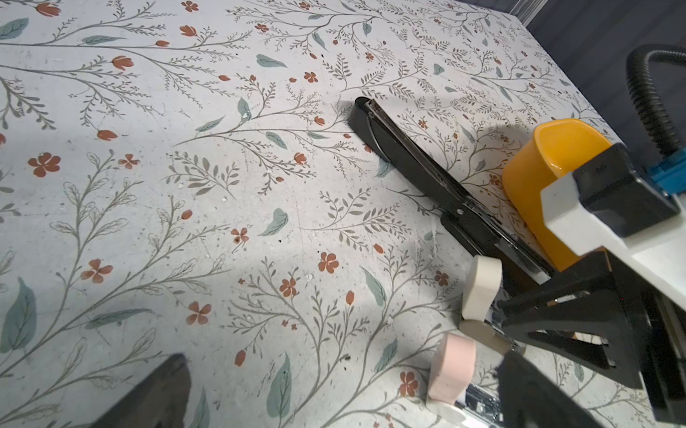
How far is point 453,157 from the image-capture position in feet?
1.195

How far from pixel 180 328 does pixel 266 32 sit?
0.299 meters

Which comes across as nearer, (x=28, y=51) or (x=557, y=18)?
(x=28, y=51)

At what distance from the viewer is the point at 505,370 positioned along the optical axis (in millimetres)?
94

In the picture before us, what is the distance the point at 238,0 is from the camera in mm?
352

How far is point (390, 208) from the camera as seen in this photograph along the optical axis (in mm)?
292

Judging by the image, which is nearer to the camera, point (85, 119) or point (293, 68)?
point (85, 119)

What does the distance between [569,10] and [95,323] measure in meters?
0.941

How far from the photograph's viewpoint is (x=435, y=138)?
37.0cm

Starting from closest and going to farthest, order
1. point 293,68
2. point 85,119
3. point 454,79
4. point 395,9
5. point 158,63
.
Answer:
1. point 85,119
2. point 158,63
3. point 293,68
4. point 454,79
5. point 395,9

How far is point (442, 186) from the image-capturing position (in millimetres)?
293

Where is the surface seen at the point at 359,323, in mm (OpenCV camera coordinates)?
(12, 73, 232)

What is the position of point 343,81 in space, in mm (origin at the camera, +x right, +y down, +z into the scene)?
(0, -144, 353)

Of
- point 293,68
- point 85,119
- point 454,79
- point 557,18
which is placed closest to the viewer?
point 85,119

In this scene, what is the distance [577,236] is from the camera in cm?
16.3

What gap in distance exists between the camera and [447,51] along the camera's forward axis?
0.489 m

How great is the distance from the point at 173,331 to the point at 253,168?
12.4 cm

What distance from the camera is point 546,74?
595 mm

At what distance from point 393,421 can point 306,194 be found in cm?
16.4

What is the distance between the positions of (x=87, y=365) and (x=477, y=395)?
234 millimetres

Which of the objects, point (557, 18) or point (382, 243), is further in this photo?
point (557, 18)

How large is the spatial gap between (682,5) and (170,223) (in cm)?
85.0

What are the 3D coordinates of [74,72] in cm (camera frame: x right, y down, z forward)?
(-20.8, -10.3, 23.6)
